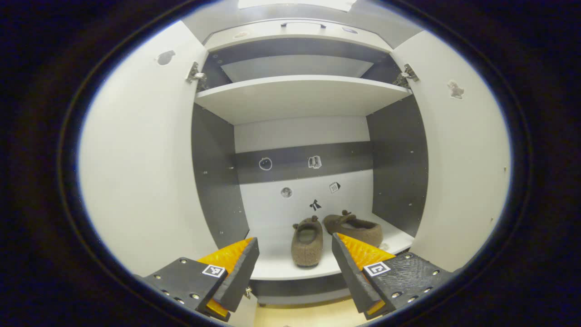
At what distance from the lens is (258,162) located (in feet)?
1.587

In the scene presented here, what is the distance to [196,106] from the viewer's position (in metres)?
0.228

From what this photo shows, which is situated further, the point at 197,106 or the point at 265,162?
the point at 265,162

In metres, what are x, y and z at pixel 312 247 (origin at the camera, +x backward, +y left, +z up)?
(-0.271, -0.047, -0.207)

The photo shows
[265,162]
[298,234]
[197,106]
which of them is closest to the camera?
[197,106]

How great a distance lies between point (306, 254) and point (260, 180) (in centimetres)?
31.1

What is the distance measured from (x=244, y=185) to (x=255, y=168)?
0.081 metres

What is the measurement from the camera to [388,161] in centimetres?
40.7

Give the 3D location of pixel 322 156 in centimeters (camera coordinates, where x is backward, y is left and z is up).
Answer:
(-49.3, -10.8, 3.4)

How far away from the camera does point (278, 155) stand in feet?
1.595

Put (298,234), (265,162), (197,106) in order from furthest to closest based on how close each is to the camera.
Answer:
(265,162), (298,234), (197,106)

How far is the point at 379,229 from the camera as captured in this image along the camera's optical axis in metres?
0.278

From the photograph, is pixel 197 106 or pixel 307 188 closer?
pixel 197 106

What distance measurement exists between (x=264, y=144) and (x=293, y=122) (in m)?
0.130

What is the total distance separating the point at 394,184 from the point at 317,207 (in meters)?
0.287

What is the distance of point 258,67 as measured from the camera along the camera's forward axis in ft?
1.136

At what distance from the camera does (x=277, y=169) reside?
489 millimetres

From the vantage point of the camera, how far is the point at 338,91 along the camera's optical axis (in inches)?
11.21

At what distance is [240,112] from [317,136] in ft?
0.885

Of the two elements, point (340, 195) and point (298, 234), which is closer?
point (298, 234)

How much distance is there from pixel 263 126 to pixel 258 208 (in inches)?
12.88

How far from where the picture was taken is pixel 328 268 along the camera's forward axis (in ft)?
0.865

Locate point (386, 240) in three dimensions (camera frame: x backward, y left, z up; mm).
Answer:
(-310, -291, -259)
